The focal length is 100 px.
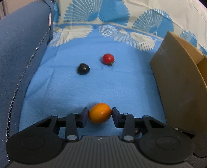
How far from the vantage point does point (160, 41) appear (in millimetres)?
393

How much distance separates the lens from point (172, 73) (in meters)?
0.189

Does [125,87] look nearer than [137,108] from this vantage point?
No

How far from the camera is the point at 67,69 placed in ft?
0.769

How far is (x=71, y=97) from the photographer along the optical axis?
7.78 inches

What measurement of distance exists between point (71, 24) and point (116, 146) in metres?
0.438

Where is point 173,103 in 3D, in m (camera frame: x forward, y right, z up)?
(0.178, 0.173, -0.040)

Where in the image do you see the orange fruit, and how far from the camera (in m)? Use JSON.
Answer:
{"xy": [100, 113], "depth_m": 0.135}

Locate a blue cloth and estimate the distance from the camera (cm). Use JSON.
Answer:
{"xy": [116, 84], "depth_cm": 23.1}

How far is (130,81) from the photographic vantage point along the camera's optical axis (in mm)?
243

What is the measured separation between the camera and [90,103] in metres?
0.197

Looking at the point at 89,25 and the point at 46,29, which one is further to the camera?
the point at 89,25

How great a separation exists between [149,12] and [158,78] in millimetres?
325

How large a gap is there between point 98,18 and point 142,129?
0.420 metres

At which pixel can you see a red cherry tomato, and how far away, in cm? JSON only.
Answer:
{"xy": [108, 59], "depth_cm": 24.6}

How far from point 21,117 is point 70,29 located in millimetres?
372

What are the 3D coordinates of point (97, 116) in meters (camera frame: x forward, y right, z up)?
(0.135, -0.005, -0.043)

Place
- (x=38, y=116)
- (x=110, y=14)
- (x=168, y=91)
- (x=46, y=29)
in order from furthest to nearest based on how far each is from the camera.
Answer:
(x=110, y=14) → (x=46, y=29) → (x=168, y=91) → (x=38, y=116)

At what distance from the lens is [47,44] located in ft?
0.975

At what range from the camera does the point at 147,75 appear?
0.266 meters

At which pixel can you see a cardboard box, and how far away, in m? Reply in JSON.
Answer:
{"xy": [181, 90], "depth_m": 0.158}
